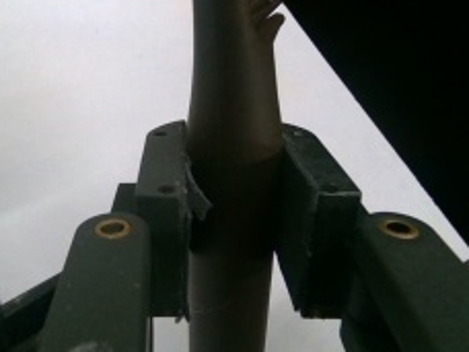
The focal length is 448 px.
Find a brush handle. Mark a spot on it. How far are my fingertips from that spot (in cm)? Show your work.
Where the fingertips would meet: at (221, 162), depth ≈ 11.2 cm
Brush handle: at (235, 93), depth ≈ 8.6 cm
Ahead = object depth − fingertip depth = 8.6 − 11.2 = -2.6 cm
Right of the fingertips ≈ 0.1 cm
Down from the fingertips ≈ -1.4 cm
Total distance = √(ahead² + right² + down²) = √((-2.6)² + 0.1² + (-1.4)²) = 3.0 cm
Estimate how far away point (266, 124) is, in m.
0.089
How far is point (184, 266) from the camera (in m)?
0.080
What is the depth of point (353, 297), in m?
0.077
